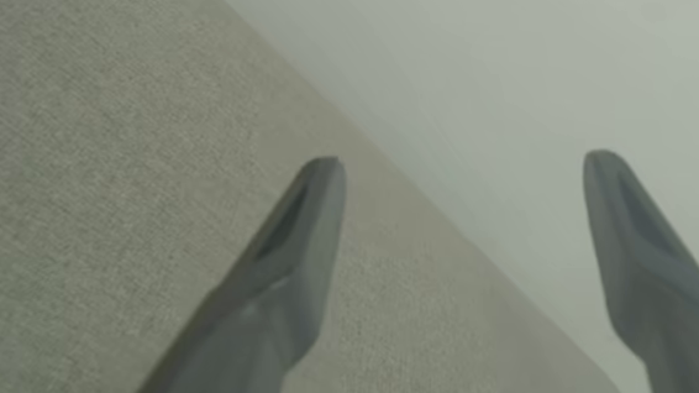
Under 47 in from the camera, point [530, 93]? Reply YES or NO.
YES
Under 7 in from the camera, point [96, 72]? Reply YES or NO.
NO
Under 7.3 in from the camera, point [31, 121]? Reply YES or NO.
NO
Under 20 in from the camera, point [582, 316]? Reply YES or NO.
NO
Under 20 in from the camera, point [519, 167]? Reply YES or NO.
NO
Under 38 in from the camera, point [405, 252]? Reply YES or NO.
YES
